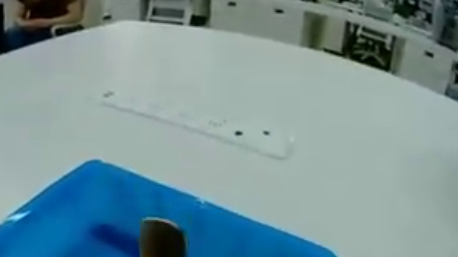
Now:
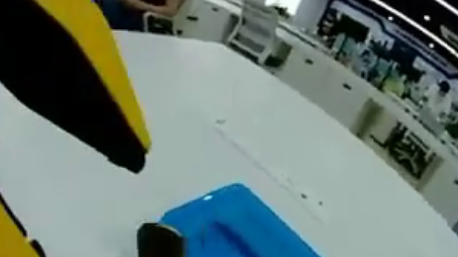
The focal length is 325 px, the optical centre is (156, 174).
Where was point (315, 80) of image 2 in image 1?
[245, 18]
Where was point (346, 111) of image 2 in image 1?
[289, 34]
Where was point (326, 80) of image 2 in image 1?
[255, 13]
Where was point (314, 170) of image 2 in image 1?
[250, 99]
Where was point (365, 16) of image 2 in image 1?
out of view
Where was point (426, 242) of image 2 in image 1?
[427, 124]
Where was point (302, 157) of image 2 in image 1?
[229, 91]
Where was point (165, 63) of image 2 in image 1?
[48, 64]
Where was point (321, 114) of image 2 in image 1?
[250, 41]
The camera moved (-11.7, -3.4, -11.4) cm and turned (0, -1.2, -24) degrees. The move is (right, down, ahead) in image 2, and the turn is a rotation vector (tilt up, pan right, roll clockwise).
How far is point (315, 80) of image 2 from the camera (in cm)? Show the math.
In image 1: (245, 18)
Lens distortion: too large to triangulate
Estimated depth ≈ 226.8 cm
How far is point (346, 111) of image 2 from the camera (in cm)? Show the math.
In image 1: (289, 34)
Lens distortion: too large to triangulate
Estimated depth ≈ 212.1 cm
